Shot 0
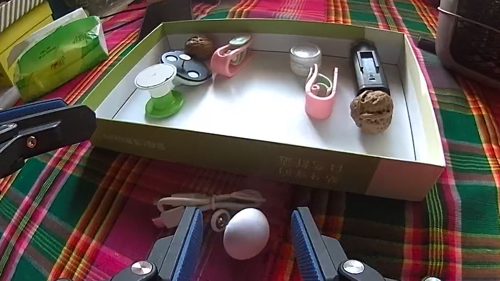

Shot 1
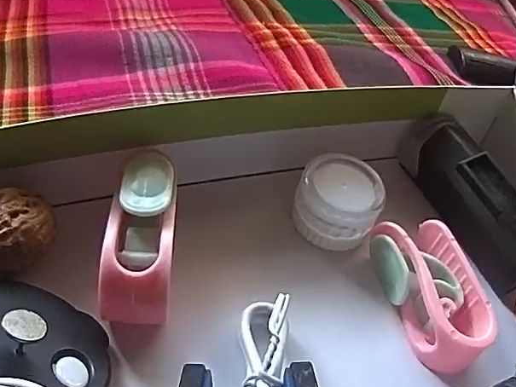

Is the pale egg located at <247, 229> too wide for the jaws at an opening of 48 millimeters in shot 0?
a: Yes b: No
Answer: b
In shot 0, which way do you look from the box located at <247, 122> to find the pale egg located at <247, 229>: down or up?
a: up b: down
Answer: b
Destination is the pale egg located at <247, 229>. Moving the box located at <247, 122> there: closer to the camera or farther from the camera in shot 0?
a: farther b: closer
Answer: b
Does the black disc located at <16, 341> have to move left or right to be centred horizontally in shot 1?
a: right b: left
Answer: a
